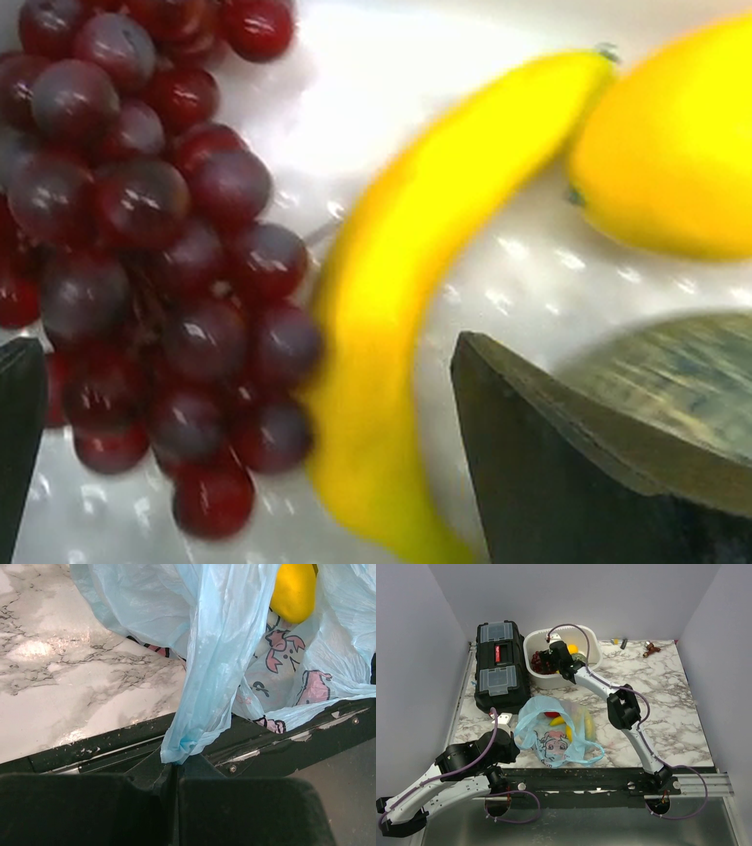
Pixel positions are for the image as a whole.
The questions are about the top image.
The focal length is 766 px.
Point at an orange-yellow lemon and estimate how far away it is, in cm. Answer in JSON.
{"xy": [741, 131], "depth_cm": 18.4}
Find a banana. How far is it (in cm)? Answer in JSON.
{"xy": [420, 296], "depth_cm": 20.1}
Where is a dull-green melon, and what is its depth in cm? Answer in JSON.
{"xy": [741, 383], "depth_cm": 13.3}
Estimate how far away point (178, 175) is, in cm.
17.8
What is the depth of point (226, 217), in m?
0.188
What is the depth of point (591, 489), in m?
0.085
